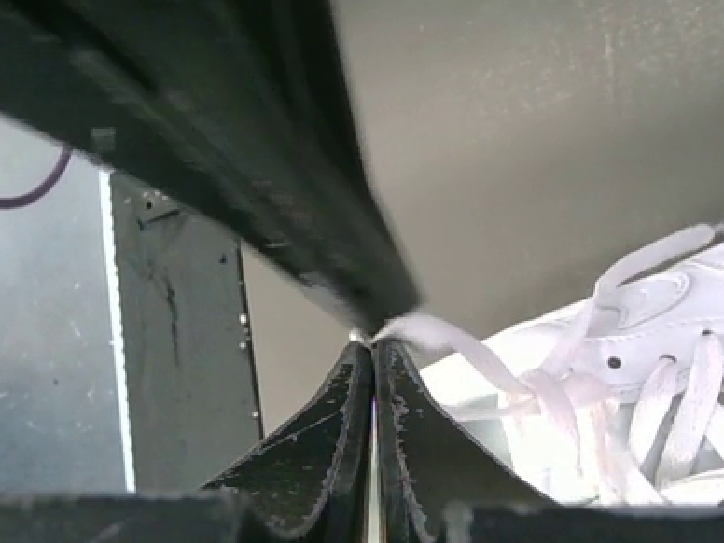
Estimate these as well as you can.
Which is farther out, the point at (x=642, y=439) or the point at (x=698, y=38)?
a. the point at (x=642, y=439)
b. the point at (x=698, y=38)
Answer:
b
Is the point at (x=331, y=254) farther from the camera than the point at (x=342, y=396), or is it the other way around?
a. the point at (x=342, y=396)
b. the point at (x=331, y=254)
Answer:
b
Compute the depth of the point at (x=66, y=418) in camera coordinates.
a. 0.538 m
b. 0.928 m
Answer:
a
